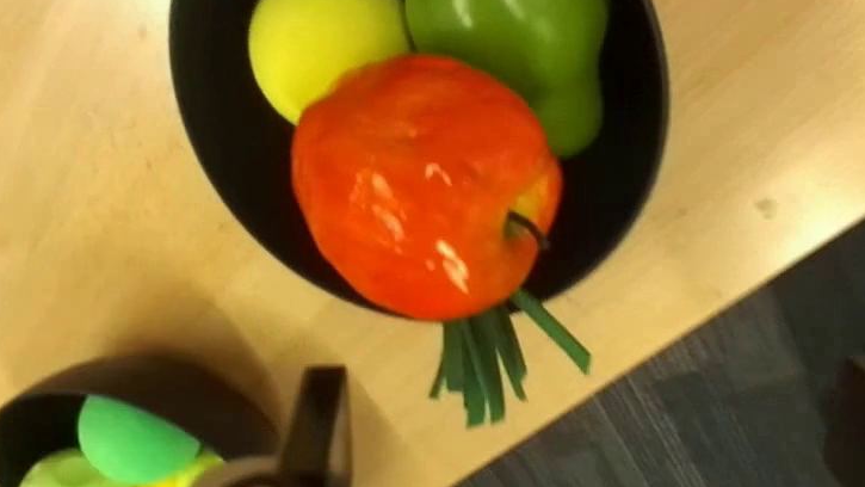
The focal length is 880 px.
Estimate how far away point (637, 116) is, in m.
0.311
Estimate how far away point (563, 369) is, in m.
0.419
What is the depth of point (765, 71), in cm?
31.8
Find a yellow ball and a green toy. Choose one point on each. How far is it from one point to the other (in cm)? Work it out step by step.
Yellow ball: at (325, 23), depth ≈ 30.7 cm
Green toy: at (140, 450), depth ≈ 43.5 cm
Offset across the image ≈ 19.8 cm
Depth offset = 43.5 − 30.7 = 12.8 cm
Straight-line distance = √(offset across the image² + depth offset²) = √(19.8² + 12.8²) = 23.6 cm
